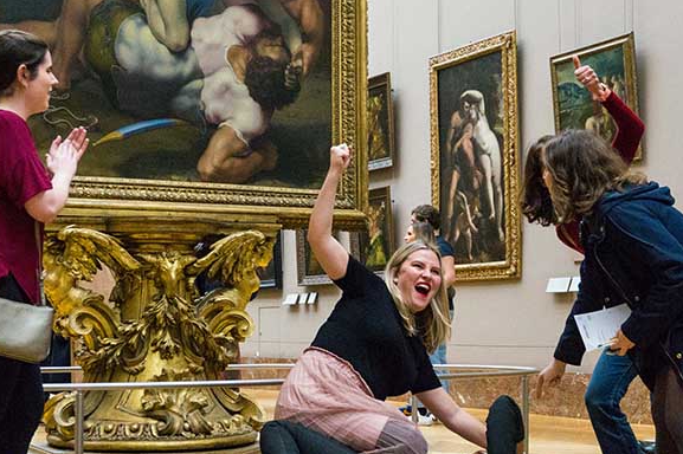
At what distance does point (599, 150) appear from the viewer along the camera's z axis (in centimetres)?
397

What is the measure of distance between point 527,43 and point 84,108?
643cm

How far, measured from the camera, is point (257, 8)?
5942 millimetres

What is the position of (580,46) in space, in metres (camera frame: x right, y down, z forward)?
(2.19, -1.65, 10.18)

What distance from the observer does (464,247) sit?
451 inches

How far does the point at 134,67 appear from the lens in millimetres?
5491

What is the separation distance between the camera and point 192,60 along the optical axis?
5681mm

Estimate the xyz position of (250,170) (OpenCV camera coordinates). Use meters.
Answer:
(-0.48, -0.30, 5.81)

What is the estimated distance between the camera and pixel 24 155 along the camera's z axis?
140 inches

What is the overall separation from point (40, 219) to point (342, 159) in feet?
3.86

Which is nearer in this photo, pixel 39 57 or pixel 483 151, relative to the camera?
pixel 39 57

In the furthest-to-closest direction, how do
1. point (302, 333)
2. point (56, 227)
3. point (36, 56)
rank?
point (302, 333), point (56, 227), point (36, 56)

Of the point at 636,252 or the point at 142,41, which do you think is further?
the point at 142,41

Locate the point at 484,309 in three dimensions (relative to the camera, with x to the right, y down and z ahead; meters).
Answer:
(1.46, 0.84, 11.21)

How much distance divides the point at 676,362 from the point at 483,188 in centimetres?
749

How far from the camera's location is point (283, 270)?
604 inches

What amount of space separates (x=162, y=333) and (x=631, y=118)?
245 cm

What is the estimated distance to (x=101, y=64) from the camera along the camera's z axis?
5385 mm

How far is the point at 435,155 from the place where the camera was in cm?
1193

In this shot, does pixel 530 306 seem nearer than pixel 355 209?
No

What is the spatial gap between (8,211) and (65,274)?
168 centimetres

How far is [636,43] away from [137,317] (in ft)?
19.3

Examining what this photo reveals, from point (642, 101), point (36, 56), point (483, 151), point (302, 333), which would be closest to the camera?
point (36, 56)
